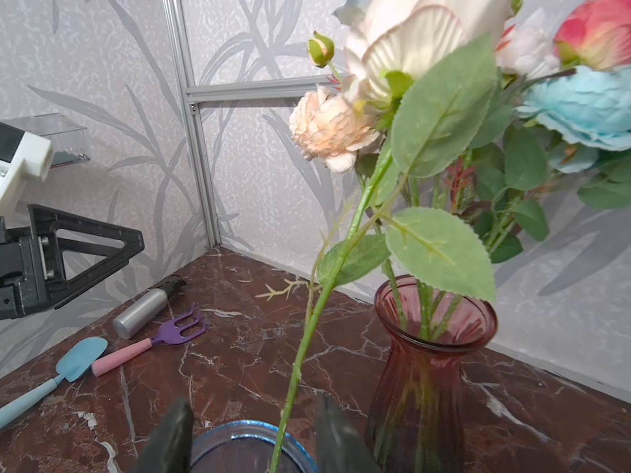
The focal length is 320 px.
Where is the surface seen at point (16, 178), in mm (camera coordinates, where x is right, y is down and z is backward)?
(-237, -43, -210)

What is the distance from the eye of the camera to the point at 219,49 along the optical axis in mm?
670

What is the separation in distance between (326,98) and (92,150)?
0.539 metres

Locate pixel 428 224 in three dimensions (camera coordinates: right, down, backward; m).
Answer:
(0.059, -0.007, -0.190)

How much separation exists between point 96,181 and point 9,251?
0.535m

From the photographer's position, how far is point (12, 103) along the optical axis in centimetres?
46.7

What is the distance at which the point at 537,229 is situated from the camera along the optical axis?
0.920ft

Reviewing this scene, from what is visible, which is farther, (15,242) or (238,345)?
(238,345)

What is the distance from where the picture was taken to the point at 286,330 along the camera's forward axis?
607mm

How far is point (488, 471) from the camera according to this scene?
423 millimetres

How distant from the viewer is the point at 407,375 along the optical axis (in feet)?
1.114

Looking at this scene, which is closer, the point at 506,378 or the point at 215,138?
the point at 506,378

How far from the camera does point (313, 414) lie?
467mm

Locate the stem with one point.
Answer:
(299, 359)

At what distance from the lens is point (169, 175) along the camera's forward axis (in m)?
0.771

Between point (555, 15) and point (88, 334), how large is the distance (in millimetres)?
865

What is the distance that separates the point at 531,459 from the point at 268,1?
0.744 metres

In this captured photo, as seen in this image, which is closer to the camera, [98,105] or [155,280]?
[98,105]
